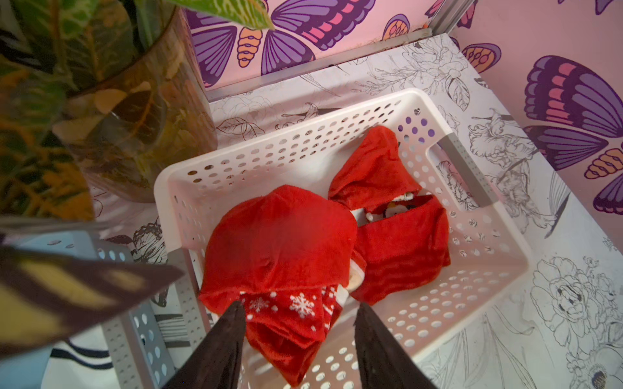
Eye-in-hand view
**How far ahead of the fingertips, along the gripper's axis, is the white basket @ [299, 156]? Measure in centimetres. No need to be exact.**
19cm more.

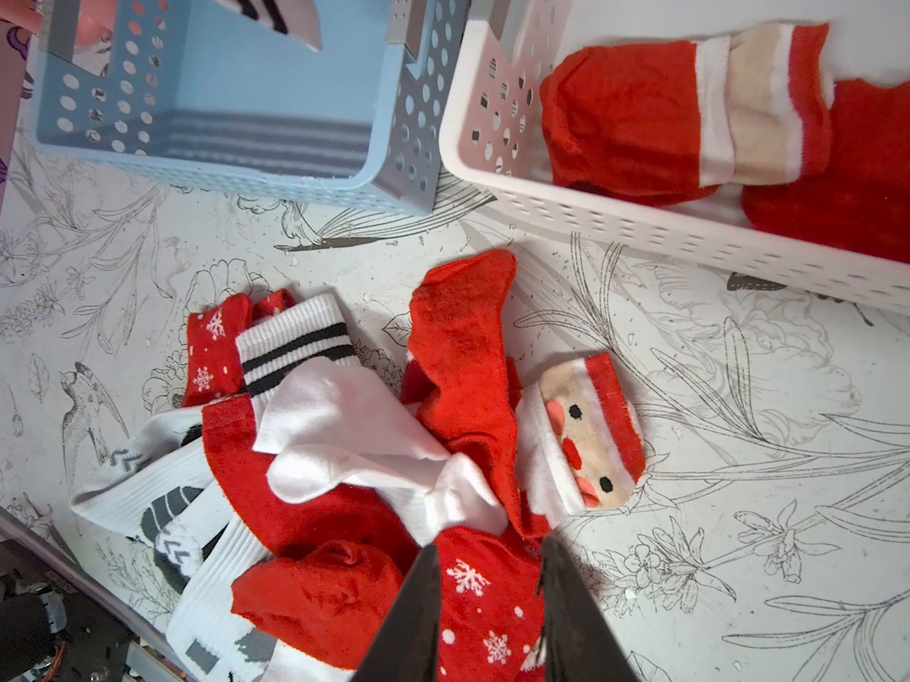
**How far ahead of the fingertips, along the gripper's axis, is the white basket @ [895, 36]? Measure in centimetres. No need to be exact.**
18cm more.

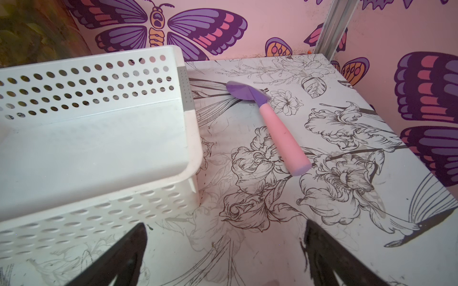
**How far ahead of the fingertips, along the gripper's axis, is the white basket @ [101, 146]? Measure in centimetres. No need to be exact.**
13cm more.

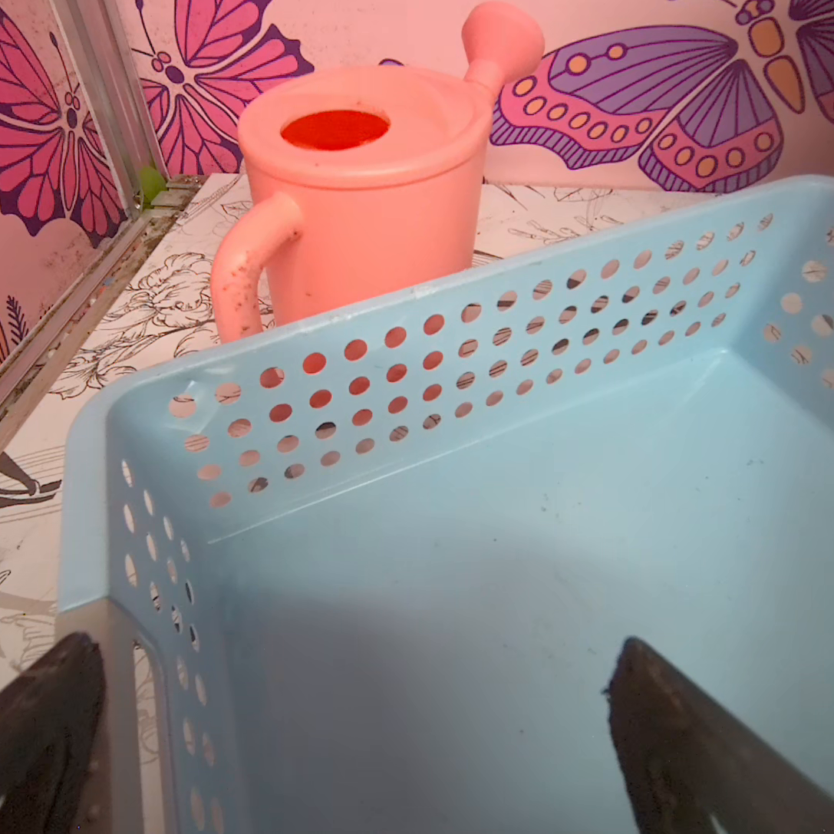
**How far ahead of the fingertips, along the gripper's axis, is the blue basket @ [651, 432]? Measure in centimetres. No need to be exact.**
13cm more.

